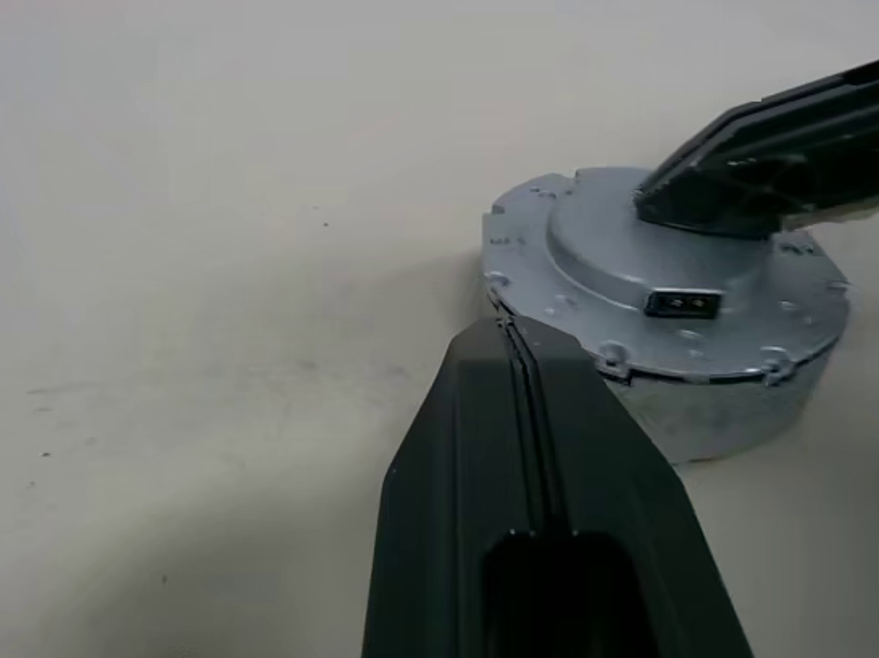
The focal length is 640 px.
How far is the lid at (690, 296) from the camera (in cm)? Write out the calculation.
Real span ≈ 8.6 cm
Opposite edges: (484, 217), (825, 349)
Span in the image = √((825 - 484)² + (349 - 217)²) = 366 px
Distance from the camera = focal length × real span / span in the image = 640 × 8.6 / 366 = 15.0 cm
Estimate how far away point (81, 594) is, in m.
0.122
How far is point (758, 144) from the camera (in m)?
0.141
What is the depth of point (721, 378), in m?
0.133
